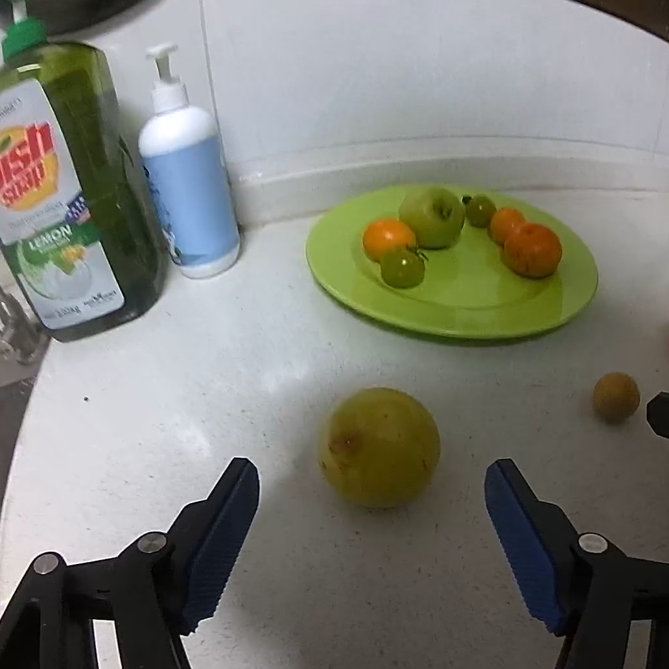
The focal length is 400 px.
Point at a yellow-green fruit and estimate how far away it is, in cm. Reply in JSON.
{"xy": [381, 440], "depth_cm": 13.9}
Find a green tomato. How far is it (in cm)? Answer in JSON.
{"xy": [402, 267], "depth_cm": 25.4}
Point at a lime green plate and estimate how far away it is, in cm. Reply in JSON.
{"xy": [467, 297], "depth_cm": 26.2}
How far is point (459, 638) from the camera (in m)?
0.124
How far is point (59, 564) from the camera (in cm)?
6.0
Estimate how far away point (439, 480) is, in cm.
17.5
